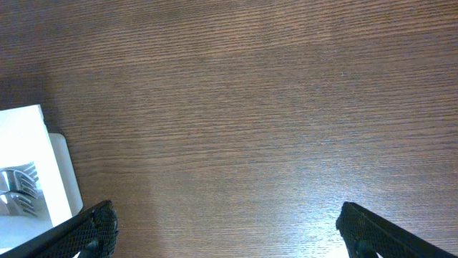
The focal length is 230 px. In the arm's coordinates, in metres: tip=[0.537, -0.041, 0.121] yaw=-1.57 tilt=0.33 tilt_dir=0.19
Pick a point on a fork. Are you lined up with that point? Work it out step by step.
Fork: at (16, 204)
Going straight down, the gripper lands at: (236, 150)
Offset right in the picture ≈ -0.220 m
Offset up in the picture ≈ -0.058 m
Picture right, in the arm's axes = (cos(yaw), sin(yaw)) = (cos(-1.57), sin(-1.57)) = (0.001, -1.000)
Picture up, in the arm's axes = (-sin(yaw), cos(yaw)) = (1.000, 0.001)
Move = offset right * picture right + offset up * picture up = -0.220 * (0.001, -1.000) + (-0.058) * (1.000, 0.001) = (-0.058, 0.220) m
Target = tip + move = (0.537, -0.041) + (-0.058, 0.220) = (0.479, 0.179) m
Length of the move = sqrt((-0.058)^2 + 0.220^2) = 0.228 m
Lined up (within 0.02 m)? 0.228 >= 0.02, so no
